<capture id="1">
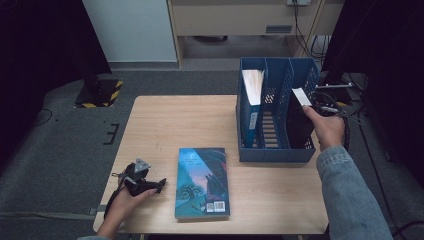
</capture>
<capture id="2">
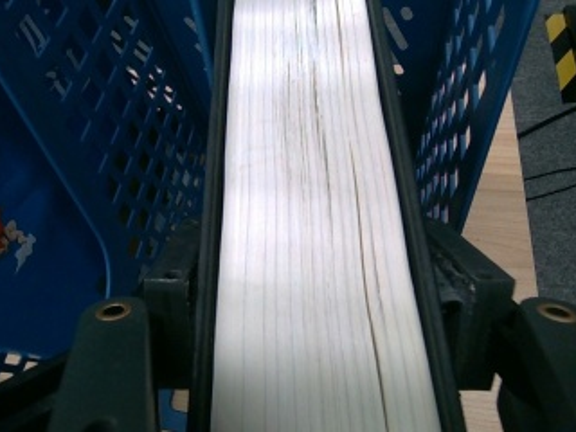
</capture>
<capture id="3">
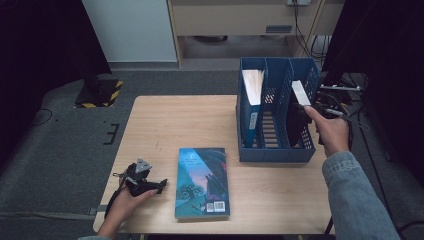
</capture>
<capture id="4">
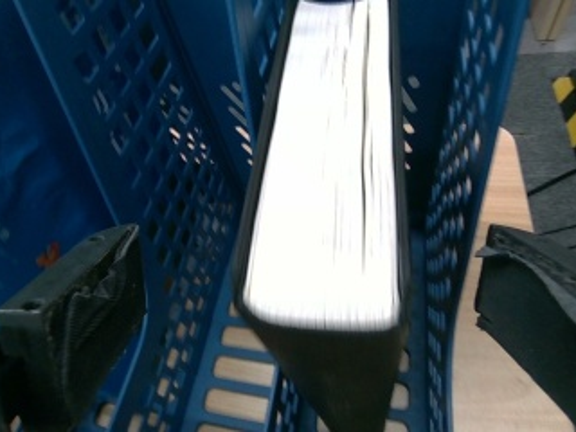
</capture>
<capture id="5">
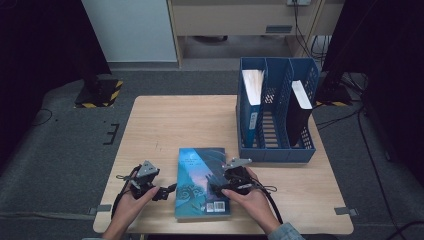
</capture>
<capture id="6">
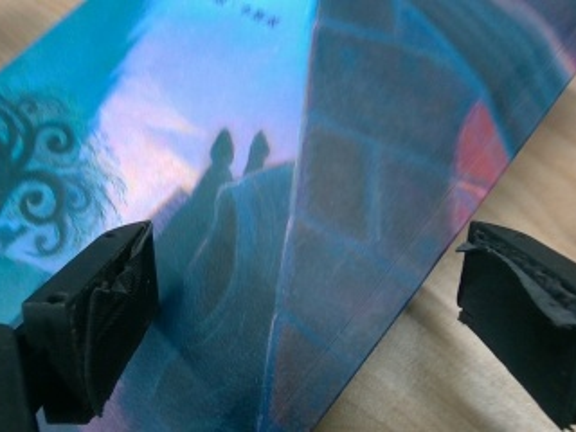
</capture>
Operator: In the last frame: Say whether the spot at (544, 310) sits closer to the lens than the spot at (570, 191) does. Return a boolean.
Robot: true
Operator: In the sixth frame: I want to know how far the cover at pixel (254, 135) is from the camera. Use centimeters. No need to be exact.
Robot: 11
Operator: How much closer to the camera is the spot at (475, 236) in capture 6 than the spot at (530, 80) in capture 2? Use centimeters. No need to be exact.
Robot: 100
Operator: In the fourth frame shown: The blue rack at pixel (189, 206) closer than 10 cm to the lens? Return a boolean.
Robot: false
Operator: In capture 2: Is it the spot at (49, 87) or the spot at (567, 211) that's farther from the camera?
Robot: spot at (567, 211)
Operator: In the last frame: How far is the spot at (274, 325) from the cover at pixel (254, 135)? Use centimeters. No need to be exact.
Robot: 5
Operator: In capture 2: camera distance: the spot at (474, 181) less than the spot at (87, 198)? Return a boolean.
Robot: true
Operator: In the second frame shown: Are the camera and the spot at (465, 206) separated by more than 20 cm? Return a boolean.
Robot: false
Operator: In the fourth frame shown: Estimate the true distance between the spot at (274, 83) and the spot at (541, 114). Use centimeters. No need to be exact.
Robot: 130
